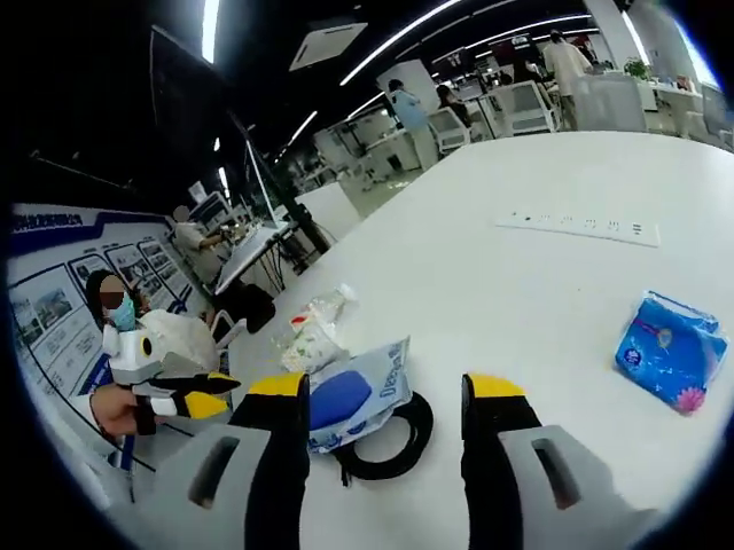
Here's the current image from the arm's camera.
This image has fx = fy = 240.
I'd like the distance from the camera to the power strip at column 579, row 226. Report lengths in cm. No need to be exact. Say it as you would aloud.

Twenty-seven centimetres

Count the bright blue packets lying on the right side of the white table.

One

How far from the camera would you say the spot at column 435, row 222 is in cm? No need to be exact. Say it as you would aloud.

Fifty-one centimetres

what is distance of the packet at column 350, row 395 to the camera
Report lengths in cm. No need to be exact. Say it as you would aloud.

Twenty-two centimetres

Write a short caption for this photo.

A gripper with yellow-tipped jaws reaches over a white table holding packets and a black cable in an office.

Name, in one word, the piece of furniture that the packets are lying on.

Table

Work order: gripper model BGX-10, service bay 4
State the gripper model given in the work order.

BGX-10

